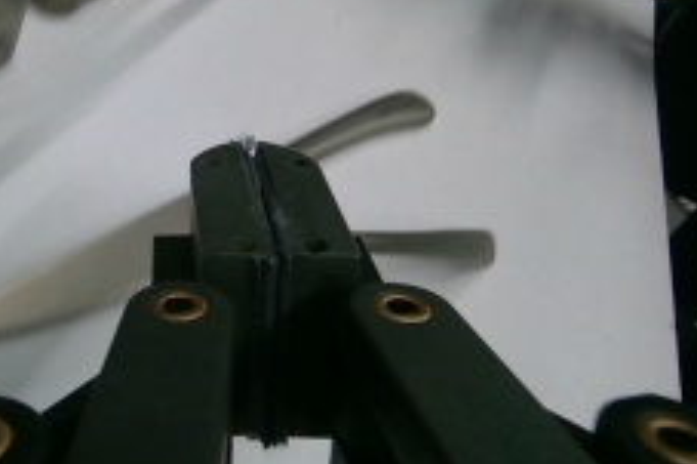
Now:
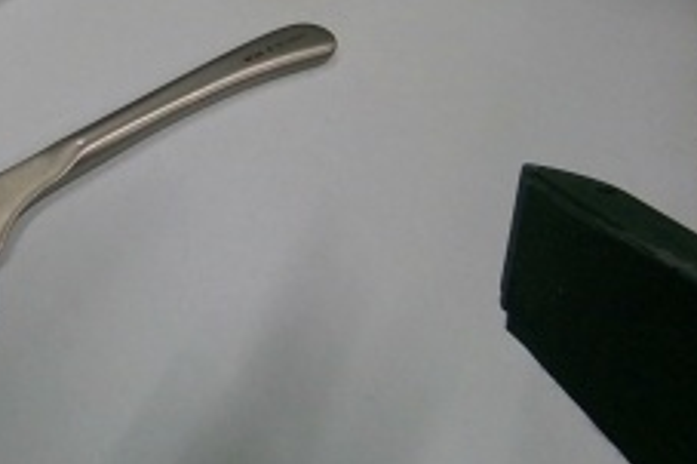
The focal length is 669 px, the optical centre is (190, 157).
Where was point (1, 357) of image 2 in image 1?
hidden
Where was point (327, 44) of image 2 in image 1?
[426, 113]
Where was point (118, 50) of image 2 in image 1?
[279, 85]
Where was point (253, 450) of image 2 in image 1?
hidden
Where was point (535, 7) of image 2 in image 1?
[554, 107]
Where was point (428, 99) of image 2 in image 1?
[496, 169]
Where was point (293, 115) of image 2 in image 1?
[410, 164]
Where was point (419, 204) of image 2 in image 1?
[502, 250]
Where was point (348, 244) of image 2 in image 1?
[463, 272]
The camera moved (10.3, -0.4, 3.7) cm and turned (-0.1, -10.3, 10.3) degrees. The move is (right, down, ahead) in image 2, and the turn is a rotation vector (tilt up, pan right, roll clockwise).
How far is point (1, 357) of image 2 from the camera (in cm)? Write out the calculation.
In image 1: hidden, so can't triangulate
Depth by eye ≈ 14.9 cm
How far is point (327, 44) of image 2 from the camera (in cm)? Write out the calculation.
In image 1: (426, 113)
Lens distortion: small
Corrected for the turn = (426, 113) rotated by (0.1, 10.3, -10.3) degrees = (558, 52)
Parallax in x = 558 - 327 = 231 px
Pixels from centre = 558 - 190 = 368 px
Depth = (focal length × move right - pixels from centre × move ahead) / parallax = (669 × 10.3 - 368 × 3.7) / 231 = (6890.7 - 1361.6) / 231 = 5529.1 / 231 = 23.9 cm
